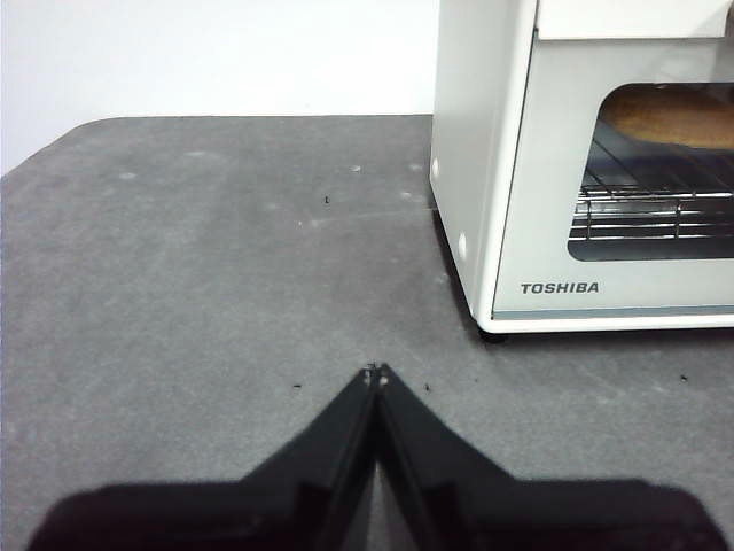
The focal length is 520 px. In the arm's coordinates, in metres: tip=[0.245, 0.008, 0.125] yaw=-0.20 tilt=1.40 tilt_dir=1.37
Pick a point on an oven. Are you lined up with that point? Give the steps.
Oven: pixel (572, 172)
Spot straight below the gripper: below the picture
Offset right in the picture ~ 0.087 m
Offset up in the picture ~ 0.134 m
Picture right, in the arm's axes = (cos(yaw), sin(yaw)) = (cos(-0.20), sin(-0.20)) = (0.980, -0.199)
Picture up, in the arm's axes = (-sin(yaw), cos(yaw)) = (0.199, 0.980)
Move = offset right * picture right + offset up * picture up = 0.087 * (0.980, -0.199) + 0.134 * (0.199, 0.980) = (0.112, 0.114) m
Target = tip + move = (0.245, 0.008) + (0.112, 0.114) = (0.357, 0.122) m
Distance to move = sqrt(0.112**2 + 0.114**2) = 0.160 m
Lined up (within 0.02 m)? 0.160 >= 0.02, so no
